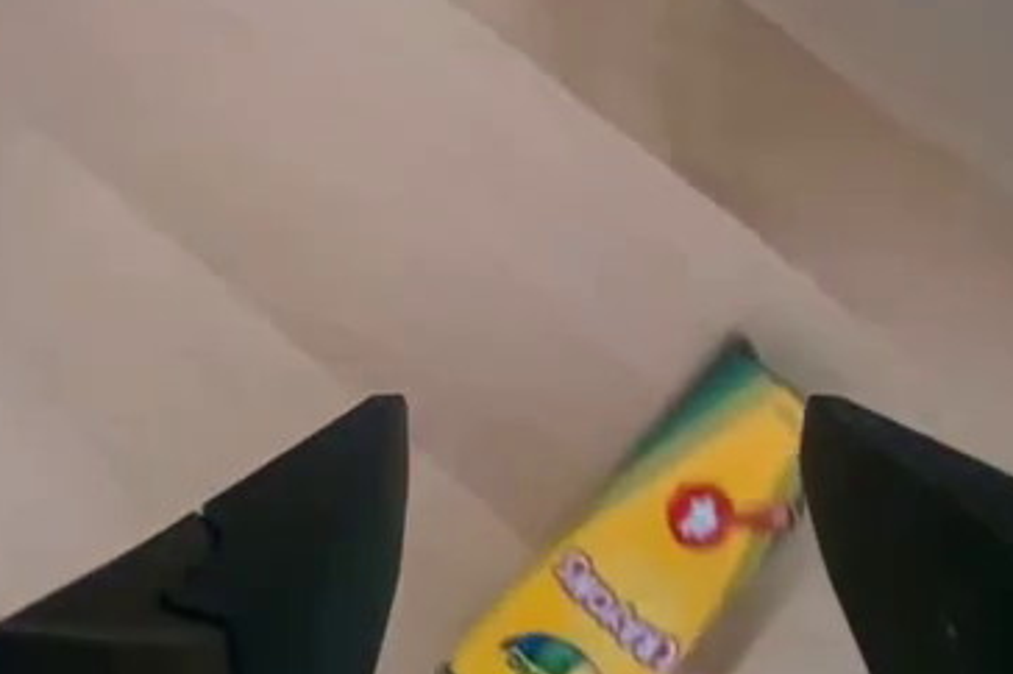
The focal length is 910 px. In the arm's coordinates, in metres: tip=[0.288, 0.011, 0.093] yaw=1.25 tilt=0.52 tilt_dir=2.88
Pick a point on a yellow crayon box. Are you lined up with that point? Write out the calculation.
Yellow crayon box: pixel (655, 566)
Spot straight below the gripper: (595, 431)
Error right in the image ~ 0.012 m
Error up in the image ~ -0.030 m
Image right, in the arm's axes = (cos(yaw), sin(yaw)) = (cos(1.25), sin(1.25)) = (0.315, 0.949)
Image up, in the arm's axes = (-sin(yaw), cos(yaw)) = (-0.949, 0.315)
Move = error right * image right + error up * image up = 0.012 * (0.315, 0.949) + (-0.030) * (-0.949, 0.315) = (0.032, 0.002) m
Goal = tip + move = (0.288, 0.011) + (0.032, 0.002) = (0.320, 0.013) m
Length of the move = sqrt(0.032**2 + 0.002**2) = 0.032 m
Lined up (within 0.02 m)? 0.032 >= 0.02, so no
